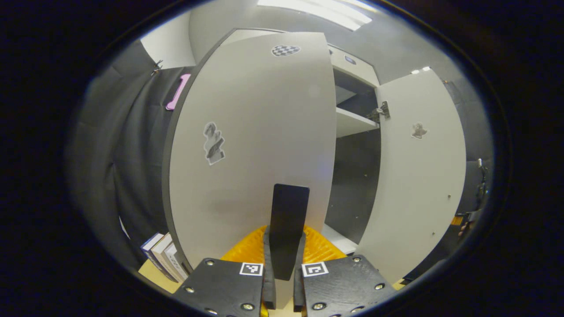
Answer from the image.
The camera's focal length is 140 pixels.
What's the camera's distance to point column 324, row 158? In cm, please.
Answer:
20.6 centimetres
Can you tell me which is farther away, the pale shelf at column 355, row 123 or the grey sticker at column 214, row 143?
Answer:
the pale shelf
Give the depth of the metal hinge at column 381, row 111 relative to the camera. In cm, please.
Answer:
30.5 centimetres
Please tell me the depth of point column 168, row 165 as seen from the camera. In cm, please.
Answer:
16.0 centimetres
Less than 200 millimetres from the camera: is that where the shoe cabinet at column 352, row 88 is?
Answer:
nope
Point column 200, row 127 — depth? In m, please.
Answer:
0.172 metres
